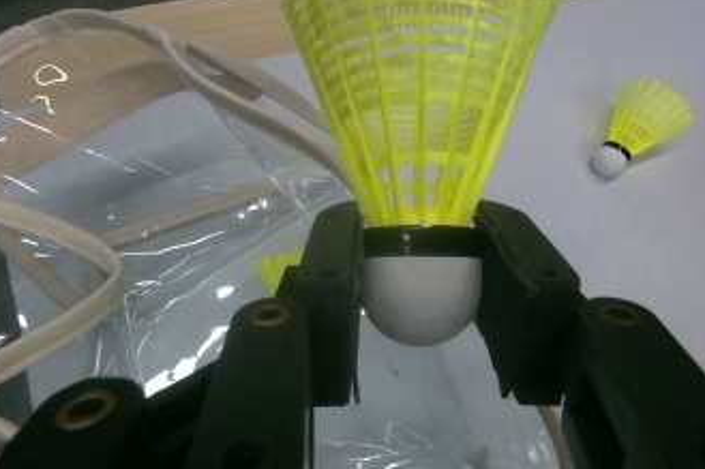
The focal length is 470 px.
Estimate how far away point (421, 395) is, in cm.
31.3
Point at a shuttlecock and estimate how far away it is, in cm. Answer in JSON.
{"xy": [652, 116], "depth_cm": 38.2}
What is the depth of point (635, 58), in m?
0.46
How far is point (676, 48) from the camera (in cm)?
47.9
